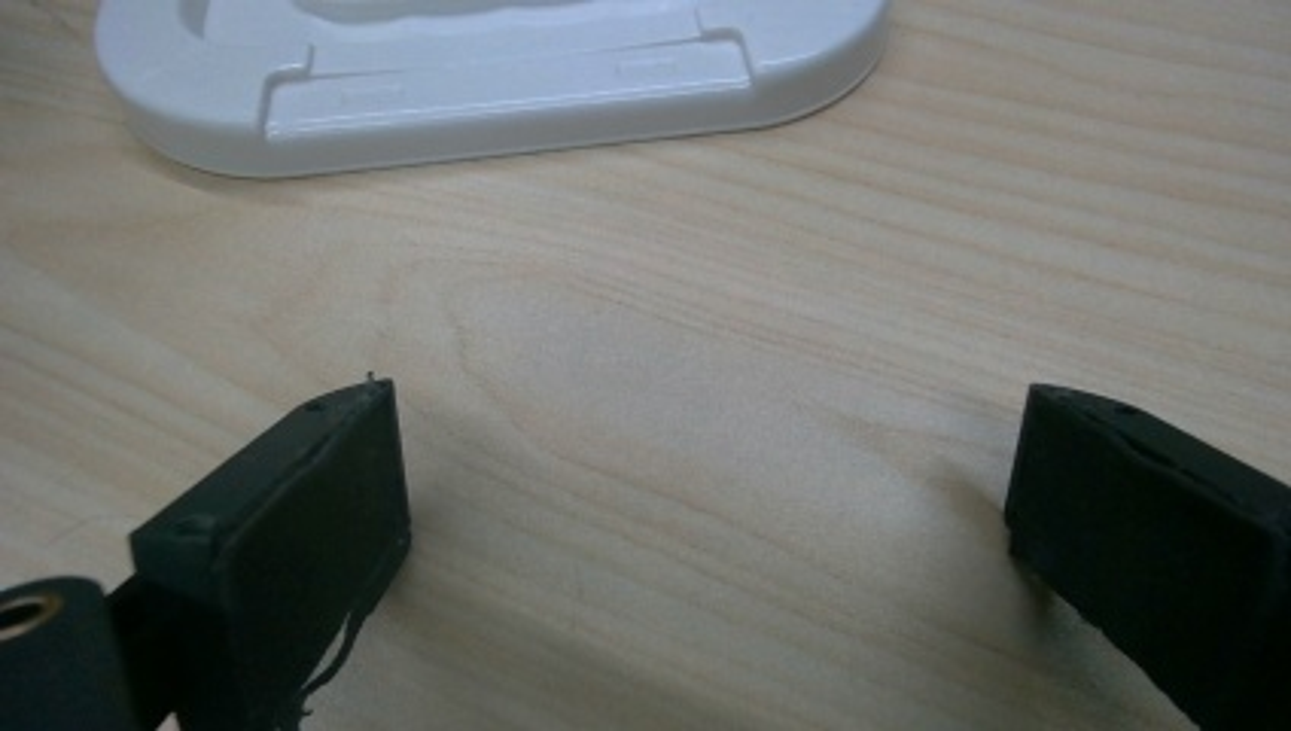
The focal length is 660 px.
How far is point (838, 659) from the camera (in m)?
0.09
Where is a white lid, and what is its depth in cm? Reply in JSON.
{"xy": [488, 77], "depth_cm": 13.0}
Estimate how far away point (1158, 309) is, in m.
0.12
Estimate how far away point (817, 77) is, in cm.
13.1
